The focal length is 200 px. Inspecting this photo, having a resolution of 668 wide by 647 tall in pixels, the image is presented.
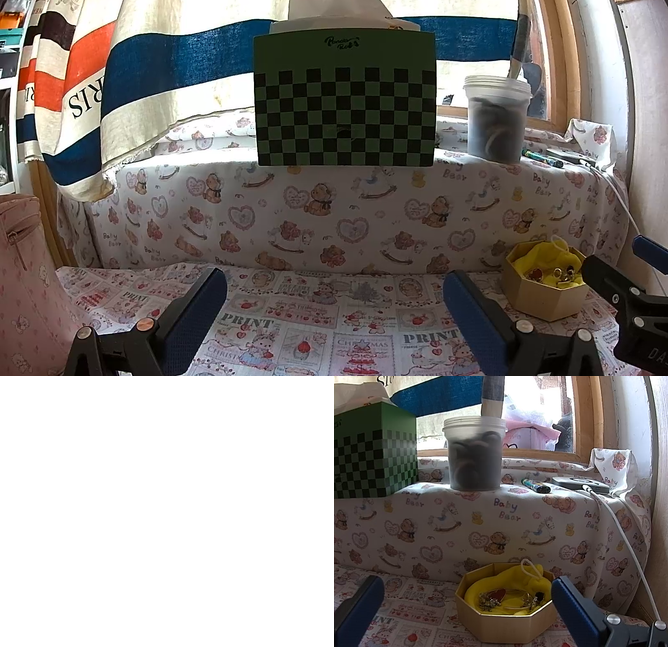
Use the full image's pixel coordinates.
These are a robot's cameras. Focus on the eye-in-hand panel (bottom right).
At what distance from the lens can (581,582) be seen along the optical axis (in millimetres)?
300

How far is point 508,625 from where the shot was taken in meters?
0.172

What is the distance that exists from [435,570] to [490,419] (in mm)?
242

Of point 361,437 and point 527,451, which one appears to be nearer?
point 361,437

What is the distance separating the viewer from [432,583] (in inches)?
10.97

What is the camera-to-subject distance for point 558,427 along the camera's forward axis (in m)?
0.449

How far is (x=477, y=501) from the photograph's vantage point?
259 mm

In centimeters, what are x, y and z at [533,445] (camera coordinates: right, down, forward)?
(8.0, -15.3, 44.2)

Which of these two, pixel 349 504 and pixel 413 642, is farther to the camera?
pixel 349 504

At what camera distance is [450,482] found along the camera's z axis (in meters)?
0.290

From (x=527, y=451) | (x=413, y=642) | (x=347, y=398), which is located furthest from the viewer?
(x=527, y=451)

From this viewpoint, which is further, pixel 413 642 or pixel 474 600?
pixel 474 600

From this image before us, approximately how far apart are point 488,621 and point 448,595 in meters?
0.110

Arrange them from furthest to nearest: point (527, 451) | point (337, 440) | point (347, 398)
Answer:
1. point (527, 451)
2. point (347, 398)
3. point (337, 440)

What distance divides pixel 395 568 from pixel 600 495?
1.137ft

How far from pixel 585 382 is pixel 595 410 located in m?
0.077

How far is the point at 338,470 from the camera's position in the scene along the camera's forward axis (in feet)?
0.700

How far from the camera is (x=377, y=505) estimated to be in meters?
0.255

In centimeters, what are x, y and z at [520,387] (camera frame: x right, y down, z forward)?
(5.9, -30.1, 41.6)

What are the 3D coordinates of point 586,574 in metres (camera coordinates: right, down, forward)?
(0.146, 0.101, 0.297)

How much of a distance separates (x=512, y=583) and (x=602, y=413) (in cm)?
37.7

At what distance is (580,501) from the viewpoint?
0.867ft

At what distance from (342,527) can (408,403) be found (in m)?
0.257
